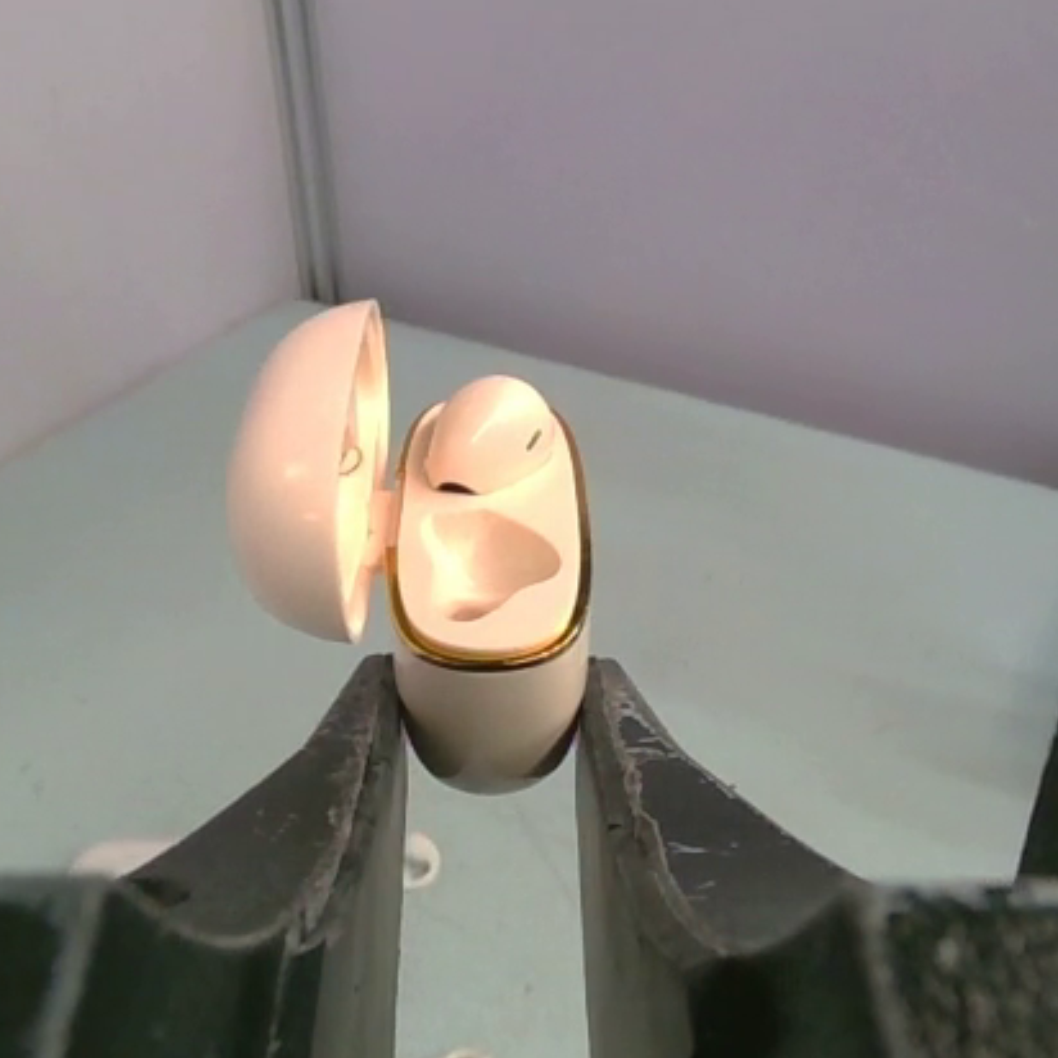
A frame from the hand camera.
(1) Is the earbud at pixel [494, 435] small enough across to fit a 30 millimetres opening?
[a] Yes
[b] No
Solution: [a]
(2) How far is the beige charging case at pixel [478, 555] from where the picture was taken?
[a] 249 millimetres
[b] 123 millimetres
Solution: [b]
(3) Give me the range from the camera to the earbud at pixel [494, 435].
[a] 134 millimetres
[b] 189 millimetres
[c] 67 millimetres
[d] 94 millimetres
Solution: [a]
